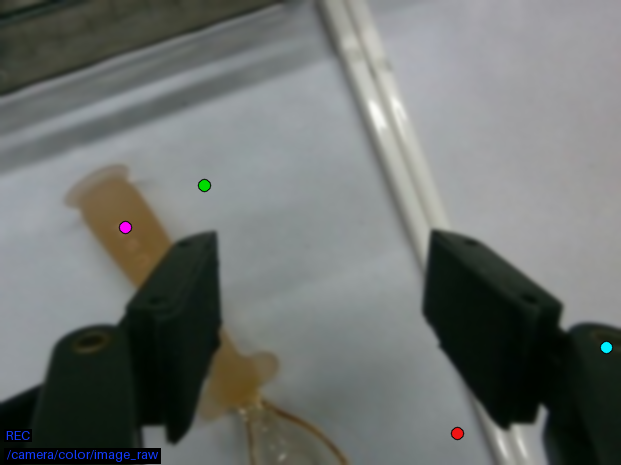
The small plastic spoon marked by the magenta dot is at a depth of 11.8 cm.
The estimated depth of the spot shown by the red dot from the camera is 13.9 cm.
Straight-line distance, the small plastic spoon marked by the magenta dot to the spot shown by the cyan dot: 11.3 cm.
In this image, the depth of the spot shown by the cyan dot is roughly 6.6 cm.
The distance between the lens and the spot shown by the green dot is 14.0 cm.
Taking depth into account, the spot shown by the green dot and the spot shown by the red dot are 11.6 cm apart.
